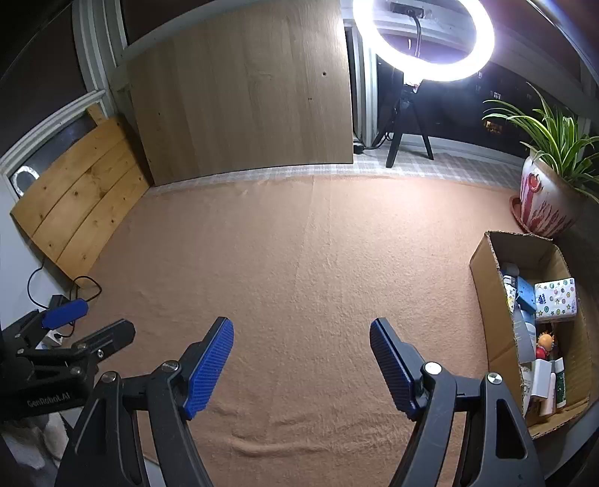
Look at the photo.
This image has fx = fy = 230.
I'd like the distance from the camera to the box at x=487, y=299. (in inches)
8.4 in.
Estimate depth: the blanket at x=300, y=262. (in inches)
12.5 in.
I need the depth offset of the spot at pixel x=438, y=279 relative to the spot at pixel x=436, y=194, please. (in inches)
-4.3 in.
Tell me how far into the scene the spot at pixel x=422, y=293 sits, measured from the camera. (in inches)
10.3 in.
